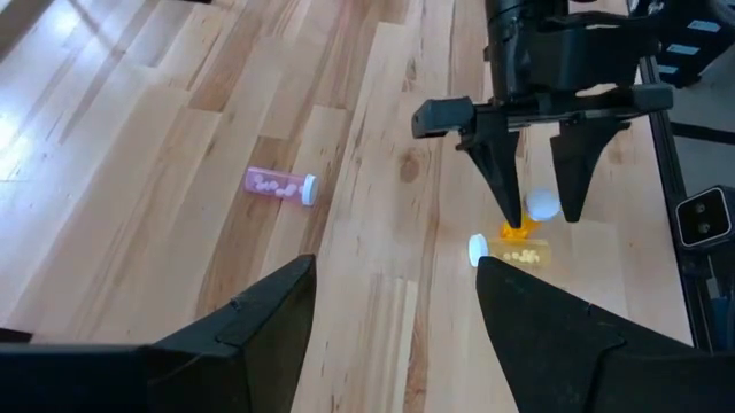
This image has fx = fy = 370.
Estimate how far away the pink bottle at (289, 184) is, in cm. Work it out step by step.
True span: about 6.9 cm
Edges: (245, 174), (316, 191)
Apparent span = sqrt((316 - 245)^2 + (191 - 174)^2) = 73 px
Depth = focal length * true span / apparent span = 370 * 6.9 / 73 = 35.0 cm
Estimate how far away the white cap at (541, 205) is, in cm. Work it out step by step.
True span: about 2.4 cm
Edges: (526, 205), (559, 205)
Apparent span = 559 - 526 = 33 px
Depth = focal length * true span / apparent span = 370 * 2.4 / 33 = 26.9 cm
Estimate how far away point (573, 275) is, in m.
0.323
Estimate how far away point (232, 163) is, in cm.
35.6
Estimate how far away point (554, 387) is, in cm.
7.2
